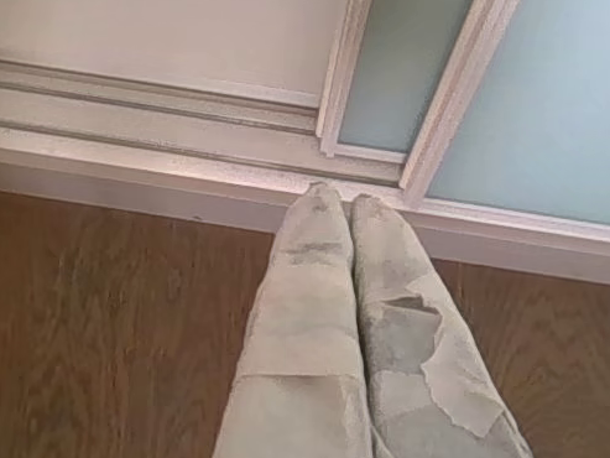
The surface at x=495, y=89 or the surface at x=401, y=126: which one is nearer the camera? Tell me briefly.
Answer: The surface at x=495, y=89, it seems.
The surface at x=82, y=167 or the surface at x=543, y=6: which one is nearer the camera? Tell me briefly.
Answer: The surface at x=543, y=6, it seems.
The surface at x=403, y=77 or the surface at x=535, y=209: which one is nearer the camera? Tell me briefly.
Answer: The surface at x=403, y=77, it seems.
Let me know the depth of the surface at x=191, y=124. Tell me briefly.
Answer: Roughly 73.1 centimetres.
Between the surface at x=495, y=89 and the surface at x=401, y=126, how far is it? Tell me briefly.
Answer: Estimated: 13.1 centimetres.
